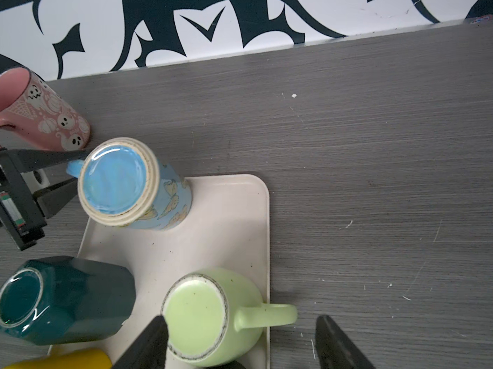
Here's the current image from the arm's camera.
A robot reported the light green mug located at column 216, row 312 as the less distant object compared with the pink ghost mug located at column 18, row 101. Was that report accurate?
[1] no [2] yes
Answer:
2
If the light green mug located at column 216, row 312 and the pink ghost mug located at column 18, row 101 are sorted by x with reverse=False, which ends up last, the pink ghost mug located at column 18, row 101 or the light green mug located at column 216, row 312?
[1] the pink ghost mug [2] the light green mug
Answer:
2
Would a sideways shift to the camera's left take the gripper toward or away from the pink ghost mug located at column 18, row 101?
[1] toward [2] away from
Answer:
1
